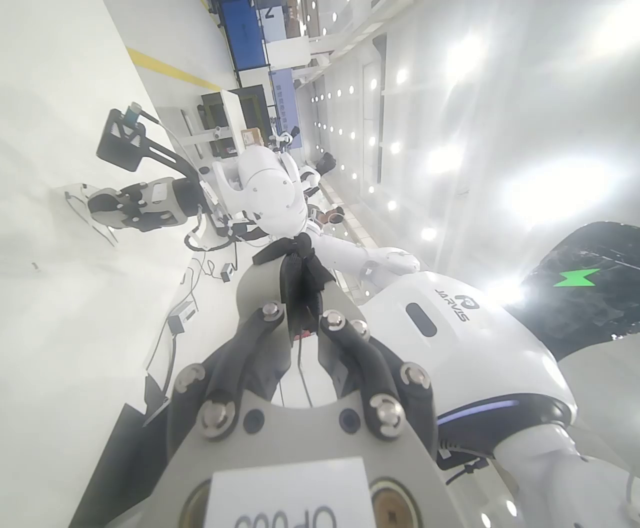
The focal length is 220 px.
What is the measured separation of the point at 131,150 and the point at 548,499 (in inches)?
23.76

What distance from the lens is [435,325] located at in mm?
356

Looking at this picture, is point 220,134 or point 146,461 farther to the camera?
point 220,134

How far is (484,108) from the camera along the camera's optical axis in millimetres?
3613

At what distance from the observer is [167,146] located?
2.030 feet

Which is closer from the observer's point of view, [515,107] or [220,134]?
[220,134]

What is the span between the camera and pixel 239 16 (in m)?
4.63

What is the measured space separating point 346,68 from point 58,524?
805.6cm

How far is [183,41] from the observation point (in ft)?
9.20

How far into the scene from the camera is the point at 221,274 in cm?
247.9

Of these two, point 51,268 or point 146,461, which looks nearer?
point 51,268

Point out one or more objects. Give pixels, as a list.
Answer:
- black strip (304, 247)

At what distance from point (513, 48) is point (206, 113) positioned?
4.35 meters

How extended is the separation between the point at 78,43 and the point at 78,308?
1.513ft

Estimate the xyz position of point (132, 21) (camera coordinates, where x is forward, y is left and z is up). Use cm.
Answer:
(178.8, 140.8, 193.2)

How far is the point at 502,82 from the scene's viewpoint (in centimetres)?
335.2

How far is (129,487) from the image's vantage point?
52.1 centimetres

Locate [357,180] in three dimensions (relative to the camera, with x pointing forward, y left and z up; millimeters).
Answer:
(6843, -1535, 2504)
